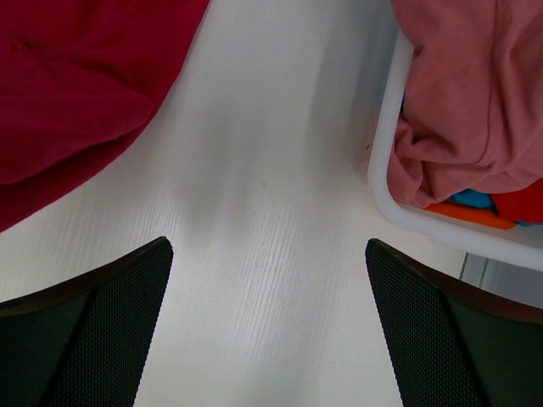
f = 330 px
Question: After going 70 millimetres forward, am I still short of the red cloth at x=91, y=67?
Answer: yes

Question: The gripper must shift which way to line up with the white plastic basket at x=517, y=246, left or right?
Answer: right

Question: Would the hand remain short of the white plastic basket following a 30 millimetres forward move along its axis?
Answer: yes

Question: How far left/right must the TCP travel to sit in line with the red cloth at x=91, y=67?
Answer: 144 millimetres to the left

